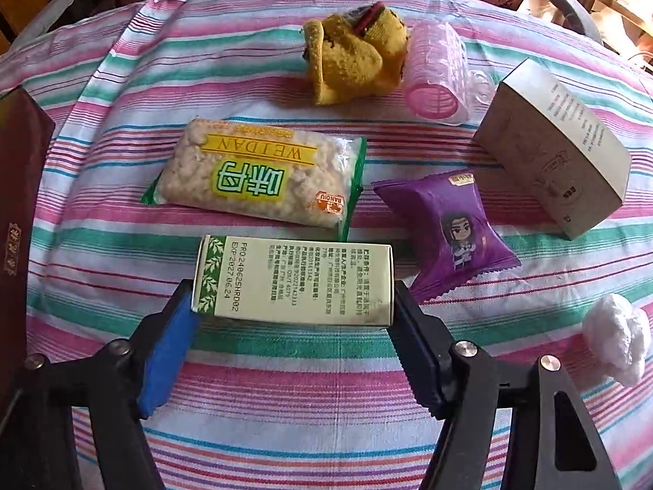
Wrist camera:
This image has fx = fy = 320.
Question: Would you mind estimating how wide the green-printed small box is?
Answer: ~2.9 centimetres

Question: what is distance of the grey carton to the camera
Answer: ~12.5 centimetres

